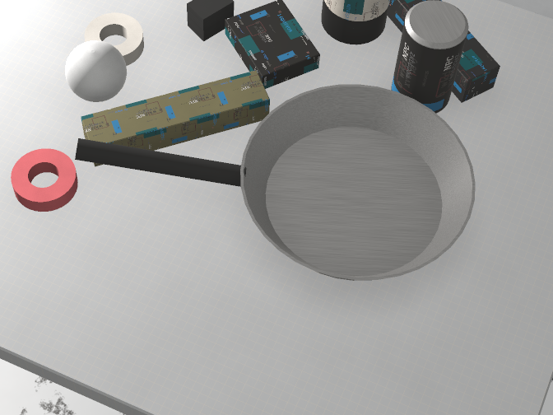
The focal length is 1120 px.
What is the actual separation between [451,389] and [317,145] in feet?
1.00

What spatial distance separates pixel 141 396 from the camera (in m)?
1.05

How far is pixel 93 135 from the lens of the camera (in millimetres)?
1169

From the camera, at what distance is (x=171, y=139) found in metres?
1.20

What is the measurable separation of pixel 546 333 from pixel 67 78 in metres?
0.56

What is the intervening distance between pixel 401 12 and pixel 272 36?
15.3 centimetres

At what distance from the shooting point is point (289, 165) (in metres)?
1.20

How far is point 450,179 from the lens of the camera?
1.18 m

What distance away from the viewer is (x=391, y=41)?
1.30 metres

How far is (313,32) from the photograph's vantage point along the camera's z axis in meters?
1.30

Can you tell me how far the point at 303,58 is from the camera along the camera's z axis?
4.097 ft

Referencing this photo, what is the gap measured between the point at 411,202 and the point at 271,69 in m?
0.22

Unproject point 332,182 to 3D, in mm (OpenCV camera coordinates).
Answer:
(59, -27, 1187)

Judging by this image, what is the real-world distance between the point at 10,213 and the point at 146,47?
0.853ft

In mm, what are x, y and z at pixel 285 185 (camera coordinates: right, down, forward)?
(10, -23, 1183)

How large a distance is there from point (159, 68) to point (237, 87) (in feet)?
0.36

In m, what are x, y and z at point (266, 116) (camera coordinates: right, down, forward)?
(-0.011, -0.096, 1.179)

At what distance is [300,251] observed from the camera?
1141mm
